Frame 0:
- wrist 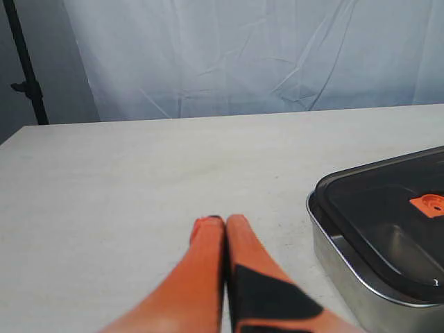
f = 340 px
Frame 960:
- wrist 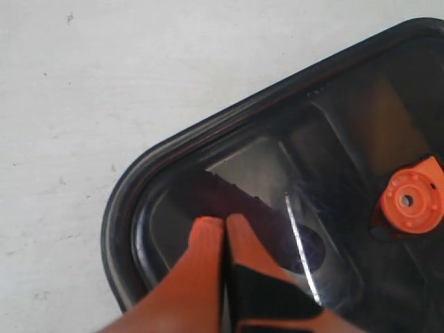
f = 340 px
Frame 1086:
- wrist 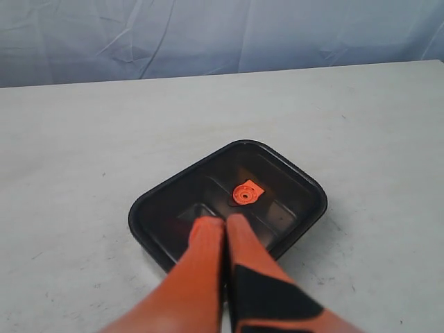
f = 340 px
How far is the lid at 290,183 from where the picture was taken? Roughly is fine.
The camera is 41 centimeters from the lid at 290,183.
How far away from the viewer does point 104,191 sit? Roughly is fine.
Looks like 46 centimeters.
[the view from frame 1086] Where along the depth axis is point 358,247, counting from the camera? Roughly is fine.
The depth is 46 centimeters.
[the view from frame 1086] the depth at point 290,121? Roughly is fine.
Its depth is about 63 centimeters.
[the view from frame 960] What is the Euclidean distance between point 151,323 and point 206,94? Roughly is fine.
17 centimeters or so.
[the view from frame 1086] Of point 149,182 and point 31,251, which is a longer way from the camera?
That's point 149,182.
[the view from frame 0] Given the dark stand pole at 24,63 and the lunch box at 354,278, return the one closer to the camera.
The lunch box, by the look of it.
